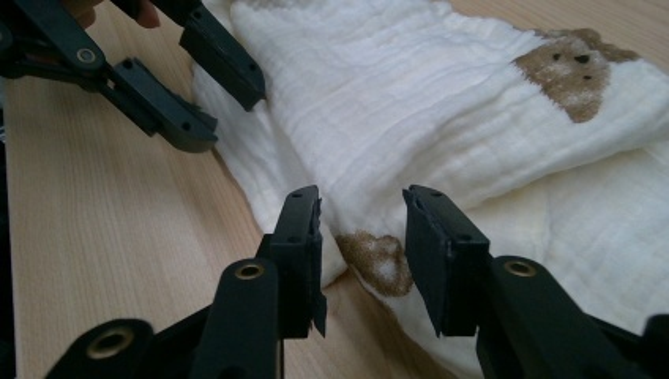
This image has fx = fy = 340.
What's the depth to point <145, 311>?
13.7 cm.
What is the true 3D distance from point <133, 103> to point <616, 272>?
Straight line: 18.7 cm.
Has point <616, 272> got more than 20 cm of space between it and the camera? (Y/N)
N
How far into the scene is point <444, 114>, counting from the camera?
The depth is 11.6 cm.
Checking: how far is point <133, 103> from my camera right now?
It's 12.8 cm away.
Depth ordering question: point <426, 207> in front of point <245, 108> relative to the camera? (Y/N)
Y
